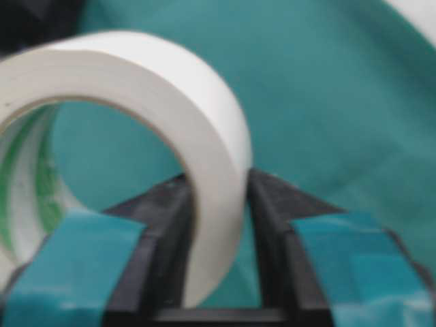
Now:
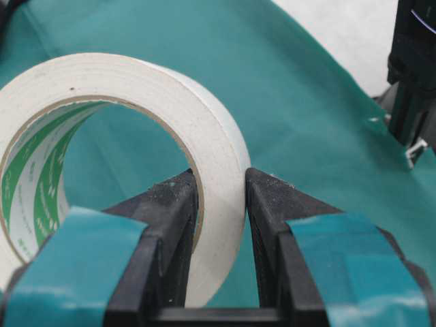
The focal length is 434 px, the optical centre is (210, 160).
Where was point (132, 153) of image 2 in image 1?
hidden
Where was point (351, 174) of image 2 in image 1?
out of view
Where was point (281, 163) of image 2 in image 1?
[358, 189]
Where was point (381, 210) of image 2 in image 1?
out of view
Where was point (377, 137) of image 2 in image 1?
out of view
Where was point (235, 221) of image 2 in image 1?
moved
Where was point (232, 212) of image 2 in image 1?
moved
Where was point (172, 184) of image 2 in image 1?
on the gripper
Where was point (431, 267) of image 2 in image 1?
out of view
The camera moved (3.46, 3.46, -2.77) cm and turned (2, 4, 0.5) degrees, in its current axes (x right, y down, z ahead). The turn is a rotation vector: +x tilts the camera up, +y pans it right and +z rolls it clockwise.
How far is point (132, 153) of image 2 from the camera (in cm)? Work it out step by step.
Same point in image 1: hidden, so can't triangulate
Depth by eye ≈ 44.9 cm
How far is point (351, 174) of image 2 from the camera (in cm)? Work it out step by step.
Same point in image 1: out of view, so can't triangulate
Depth by eye ≈ 38.5 cm
